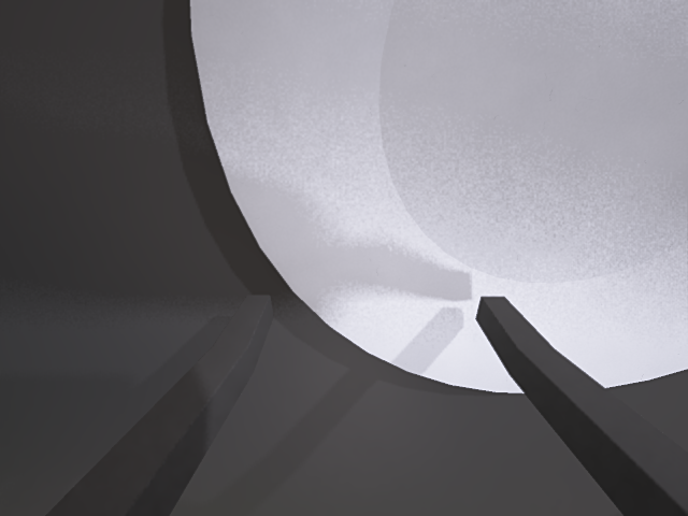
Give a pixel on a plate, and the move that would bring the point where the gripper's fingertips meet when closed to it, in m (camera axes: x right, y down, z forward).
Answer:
(464, 171), offset (0.032, -0.051, -0.008)

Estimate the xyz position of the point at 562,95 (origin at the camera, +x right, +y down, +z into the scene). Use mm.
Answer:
(71, -53, 96)

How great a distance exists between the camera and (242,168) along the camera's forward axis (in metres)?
0.099

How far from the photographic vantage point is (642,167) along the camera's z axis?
0.105 metres

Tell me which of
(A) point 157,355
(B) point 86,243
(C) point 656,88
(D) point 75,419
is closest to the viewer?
(C) point 656,88

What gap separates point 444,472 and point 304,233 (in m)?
0.197

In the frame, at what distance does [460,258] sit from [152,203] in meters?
0.130

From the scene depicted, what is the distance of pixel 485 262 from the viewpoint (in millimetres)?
124

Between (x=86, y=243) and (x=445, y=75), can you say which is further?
(x=86, y=243)

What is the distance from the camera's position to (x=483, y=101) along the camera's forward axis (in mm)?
97

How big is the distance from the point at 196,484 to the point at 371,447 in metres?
0.138

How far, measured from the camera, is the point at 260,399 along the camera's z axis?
0.570 ft

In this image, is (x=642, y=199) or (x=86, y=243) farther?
(x=86, y=243)

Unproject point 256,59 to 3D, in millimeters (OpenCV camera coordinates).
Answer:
(-26, -58, 87)

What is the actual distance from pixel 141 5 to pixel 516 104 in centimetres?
12.4

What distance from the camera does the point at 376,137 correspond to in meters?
0.103

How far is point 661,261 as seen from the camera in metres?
0.120

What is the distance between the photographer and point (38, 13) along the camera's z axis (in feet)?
0.311
